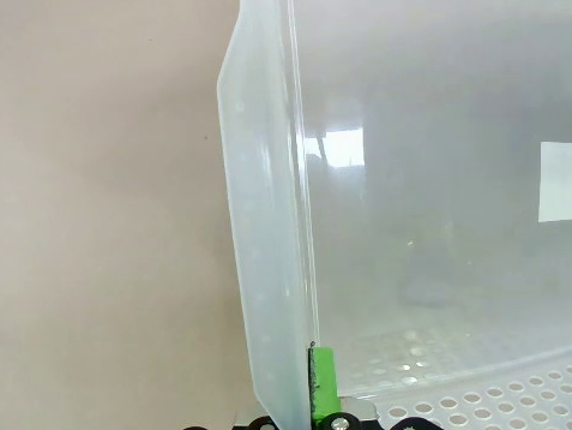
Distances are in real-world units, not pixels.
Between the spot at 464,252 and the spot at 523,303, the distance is 4.6 cm.
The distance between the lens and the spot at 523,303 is 19.4 cm.
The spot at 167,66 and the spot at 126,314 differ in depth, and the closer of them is the spot at 167,66.
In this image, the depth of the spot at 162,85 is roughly 18.4 cm.
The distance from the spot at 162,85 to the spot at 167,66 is 0.9 cm.
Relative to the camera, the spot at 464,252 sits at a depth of 19.0 cm.
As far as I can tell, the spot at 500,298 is 19.4 cm from the camera.
